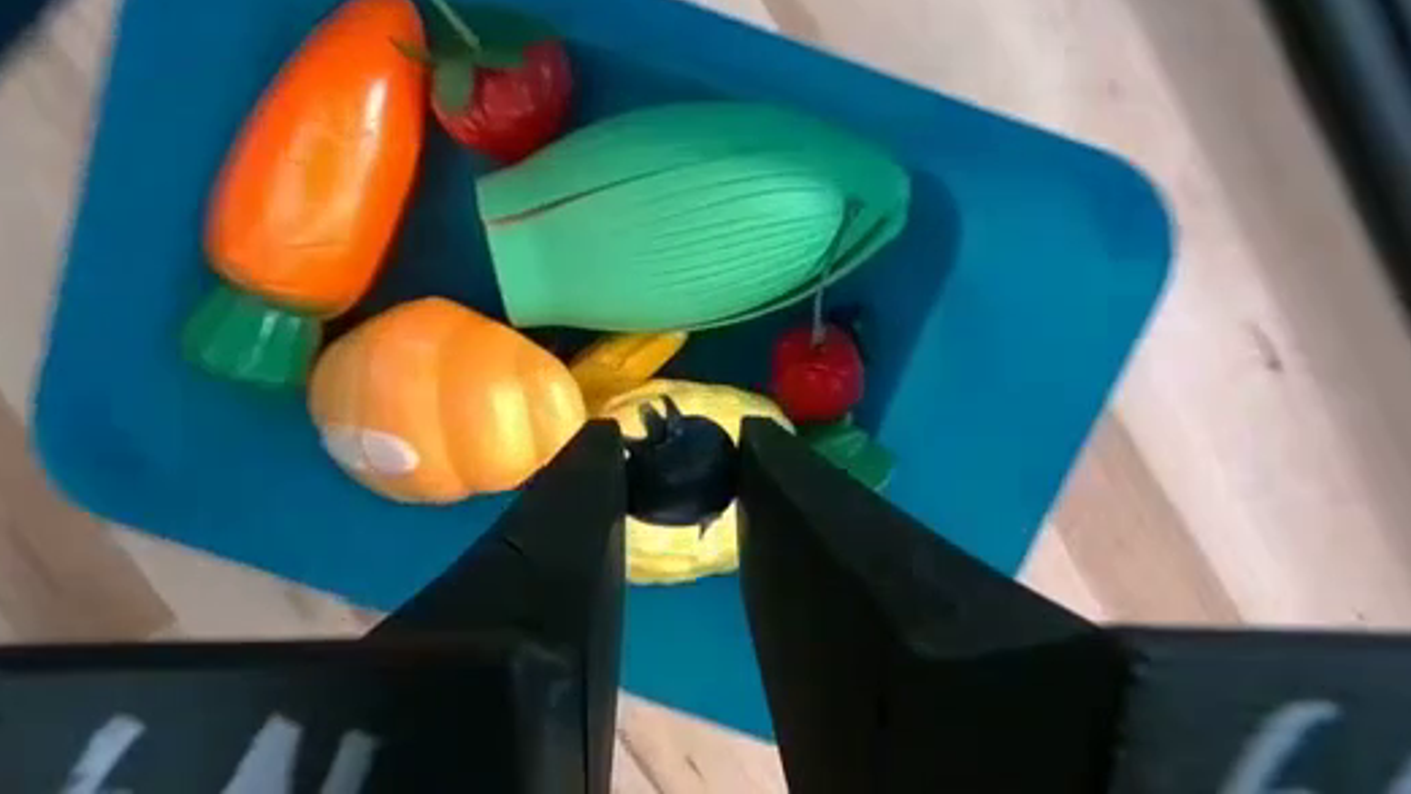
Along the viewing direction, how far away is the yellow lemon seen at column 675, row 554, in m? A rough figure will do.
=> 0.18 m
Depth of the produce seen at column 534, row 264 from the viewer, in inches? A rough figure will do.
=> 7 in
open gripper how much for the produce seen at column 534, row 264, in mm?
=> 47 mm
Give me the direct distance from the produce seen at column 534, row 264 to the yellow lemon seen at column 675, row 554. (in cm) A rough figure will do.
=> 7 cm
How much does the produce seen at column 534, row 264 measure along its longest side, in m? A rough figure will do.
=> 0.09 m
